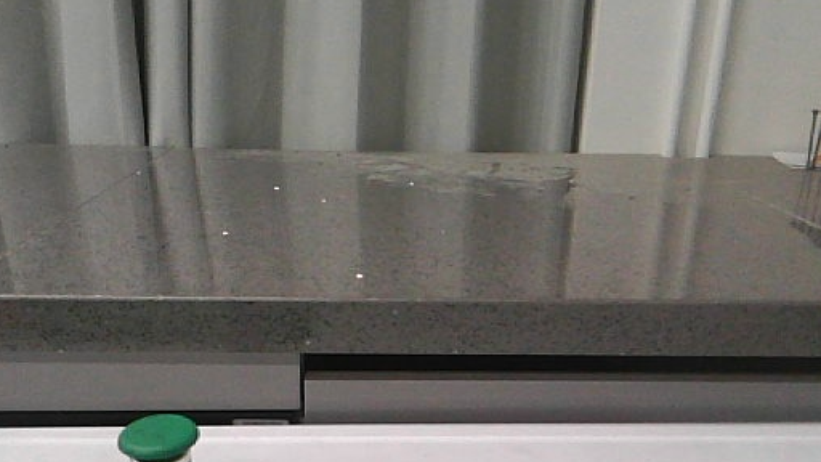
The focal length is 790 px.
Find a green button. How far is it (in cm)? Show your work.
Location: (156, 438)
Edge pixels: (119, 438), (196, 438)
Apparent size = 196 - 119 = 77 px
Real size ≈ 3.7 cm
Distance = focal length · real size / apparent size = 790 · 3.7 / 77 = 38.0 cm
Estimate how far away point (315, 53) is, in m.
1.126
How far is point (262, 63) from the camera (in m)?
1.137
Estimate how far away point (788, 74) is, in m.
1.062
